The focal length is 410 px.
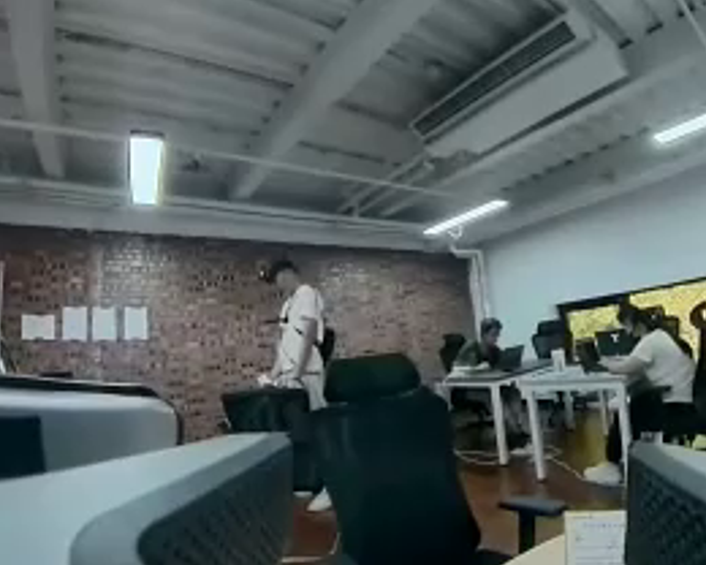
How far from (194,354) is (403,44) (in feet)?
11.063

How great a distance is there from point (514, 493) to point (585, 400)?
2249 millimetres

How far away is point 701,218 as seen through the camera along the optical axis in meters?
3.127

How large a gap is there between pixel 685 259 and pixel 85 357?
5.917m

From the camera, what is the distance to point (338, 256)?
16.671 ft

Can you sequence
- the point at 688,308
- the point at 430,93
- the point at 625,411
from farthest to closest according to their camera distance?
the point at 688,308 > the point at 430,93 > the point at 625,411

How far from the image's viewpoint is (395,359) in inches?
58.94

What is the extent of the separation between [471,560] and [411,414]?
507 millimetres

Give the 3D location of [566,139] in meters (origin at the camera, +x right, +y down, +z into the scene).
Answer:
(2.096, -1.434, 3.572)

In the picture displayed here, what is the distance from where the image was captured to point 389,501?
1.195 metres

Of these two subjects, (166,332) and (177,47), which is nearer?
(177,47)

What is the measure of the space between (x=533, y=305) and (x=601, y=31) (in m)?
3.823

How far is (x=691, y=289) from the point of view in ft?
11.007

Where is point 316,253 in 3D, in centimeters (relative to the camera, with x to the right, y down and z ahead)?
(-44.1, -33.5, 495.8)

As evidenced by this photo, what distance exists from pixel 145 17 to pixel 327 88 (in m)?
1.140

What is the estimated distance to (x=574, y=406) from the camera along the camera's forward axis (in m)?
4.129

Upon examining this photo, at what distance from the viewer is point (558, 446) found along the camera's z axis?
3.203 meters

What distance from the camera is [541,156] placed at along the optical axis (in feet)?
12.964

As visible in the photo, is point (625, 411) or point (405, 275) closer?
point (625, 411)

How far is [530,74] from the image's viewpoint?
6.971 feet

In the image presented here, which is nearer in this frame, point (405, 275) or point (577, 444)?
point (577, 444)

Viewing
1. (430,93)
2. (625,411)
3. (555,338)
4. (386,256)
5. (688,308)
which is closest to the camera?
(625,411)

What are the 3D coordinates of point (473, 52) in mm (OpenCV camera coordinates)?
(745, -1517, 2372)
